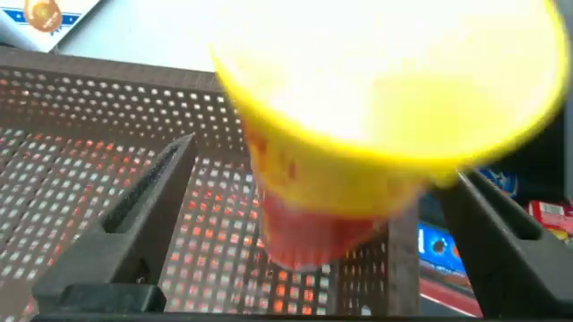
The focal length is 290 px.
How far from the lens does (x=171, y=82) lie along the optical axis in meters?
0.230

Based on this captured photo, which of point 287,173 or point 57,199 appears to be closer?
point 287,173

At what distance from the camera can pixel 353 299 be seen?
19.9cm

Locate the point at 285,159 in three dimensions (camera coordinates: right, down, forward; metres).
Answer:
(0.000, -0.001, 0.058)

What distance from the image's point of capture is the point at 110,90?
24.0cm

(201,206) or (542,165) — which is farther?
(542,165)

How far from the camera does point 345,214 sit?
7.1cm

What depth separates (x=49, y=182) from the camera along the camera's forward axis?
27.1 cm

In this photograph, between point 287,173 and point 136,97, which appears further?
point 136,97

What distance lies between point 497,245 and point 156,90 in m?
0.242

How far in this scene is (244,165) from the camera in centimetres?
27.1

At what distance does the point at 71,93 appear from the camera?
9.82 inches

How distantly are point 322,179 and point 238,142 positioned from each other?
212 millimetres

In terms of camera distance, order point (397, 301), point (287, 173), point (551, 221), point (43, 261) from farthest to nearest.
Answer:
point (551, 221) > point (43, 261) > point (397, 301) > point (287, 173)

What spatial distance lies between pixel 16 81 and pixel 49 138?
0.060 meters

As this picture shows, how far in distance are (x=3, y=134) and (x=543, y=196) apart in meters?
0.721

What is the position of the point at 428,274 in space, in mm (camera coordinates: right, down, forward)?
(218, 169, 449)

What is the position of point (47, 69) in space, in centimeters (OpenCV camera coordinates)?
(-19.8, -7.9, 23.9)

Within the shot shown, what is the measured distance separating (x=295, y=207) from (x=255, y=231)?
0.177 m

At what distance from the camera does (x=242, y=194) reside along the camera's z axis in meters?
0.260

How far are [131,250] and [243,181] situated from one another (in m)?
0.190

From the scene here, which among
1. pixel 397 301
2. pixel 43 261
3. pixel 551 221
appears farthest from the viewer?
pixel 551 221

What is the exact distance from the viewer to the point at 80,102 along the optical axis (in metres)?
0.255
